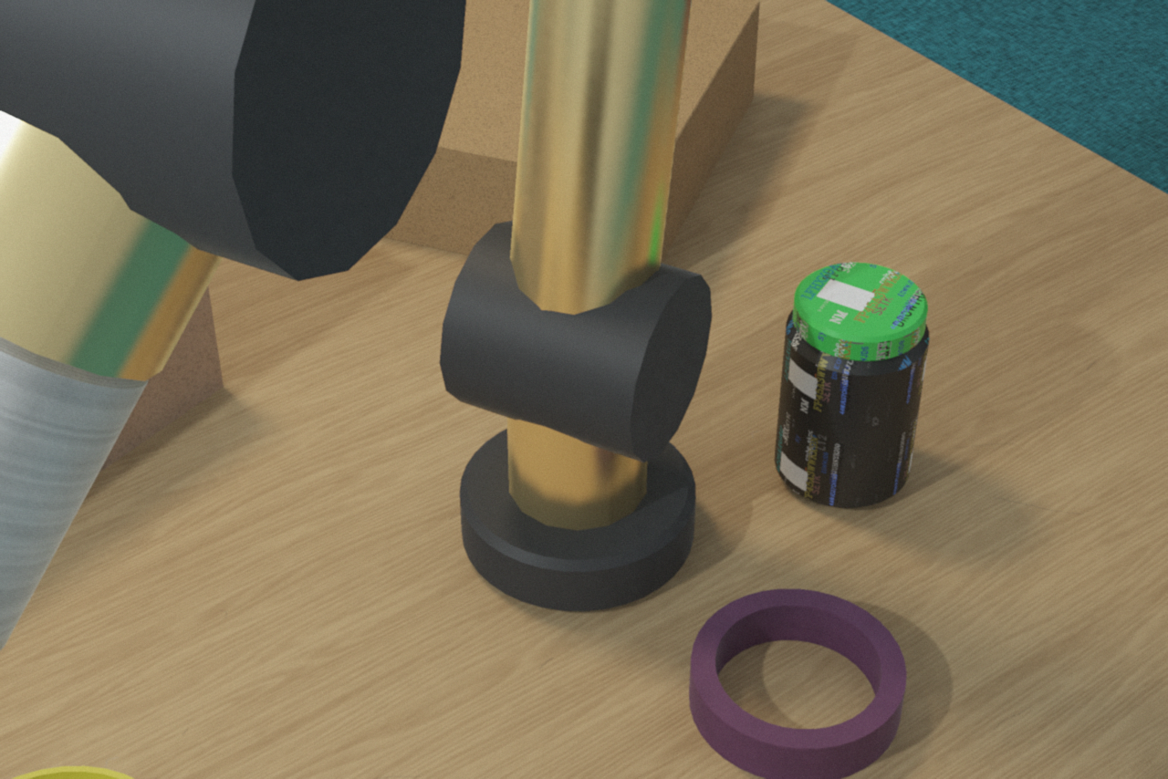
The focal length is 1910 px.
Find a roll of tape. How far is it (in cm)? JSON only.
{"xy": [786, 744], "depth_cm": 83.4}
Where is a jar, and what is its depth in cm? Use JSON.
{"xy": [851, 384], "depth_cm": 92.8}
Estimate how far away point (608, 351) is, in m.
0.84
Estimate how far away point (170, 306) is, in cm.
40.6
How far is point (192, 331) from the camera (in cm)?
102.4
